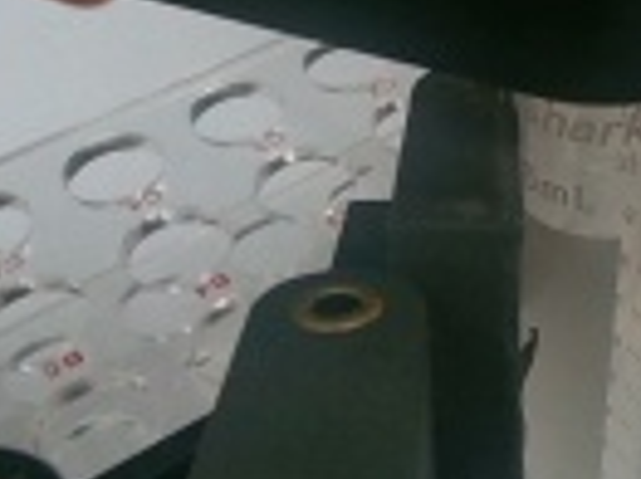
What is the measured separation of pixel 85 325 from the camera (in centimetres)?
17.2

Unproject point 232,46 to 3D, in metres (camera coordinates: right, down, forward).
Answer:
(-0.026, -0.060, 0.337)

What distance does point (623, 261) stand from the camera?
10.1cm

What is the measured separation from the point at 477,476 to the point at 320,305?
2.2cm

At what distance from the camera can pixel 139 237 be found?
18.4 cm

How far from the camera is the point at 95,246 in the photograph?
0.183 meters

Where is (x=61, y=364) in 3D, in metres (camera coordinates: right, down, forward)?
(-0.037, 0.018, 0.168)

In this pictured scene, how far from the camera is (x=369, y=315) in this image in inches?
3.17

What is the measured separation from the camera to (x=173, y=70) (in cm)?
33.2

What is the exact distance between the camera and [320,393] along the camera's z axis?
73 millimetres

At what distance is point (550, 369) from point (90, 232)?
96 millimetres

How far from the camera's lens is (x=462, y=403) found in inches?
3.52

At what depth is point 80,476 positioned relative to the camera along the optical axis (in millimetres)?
154

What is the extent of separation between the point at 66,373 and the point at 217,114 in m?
0.060

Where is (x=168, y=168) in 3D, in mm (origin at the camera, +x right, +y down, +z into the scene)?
(-25, -13, 194)
